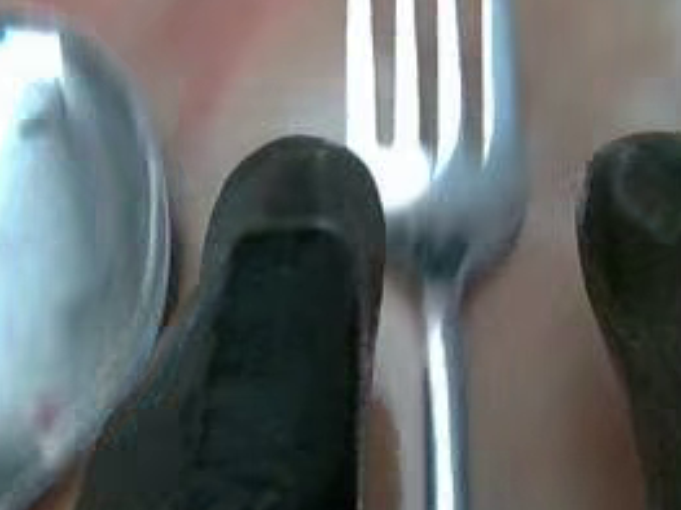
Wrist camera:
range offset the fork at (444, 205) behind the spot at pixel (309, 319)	61 millimeters
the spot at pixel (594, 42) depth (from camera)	138 millimeters
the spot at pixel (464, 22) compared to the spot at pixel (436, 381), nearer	the spot at pixel (436, 381)
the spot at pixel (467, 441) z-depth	108 millimeters
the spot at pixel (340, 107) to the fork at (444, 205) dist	18 millimeters
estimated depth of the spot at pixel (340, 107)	132 millimeters
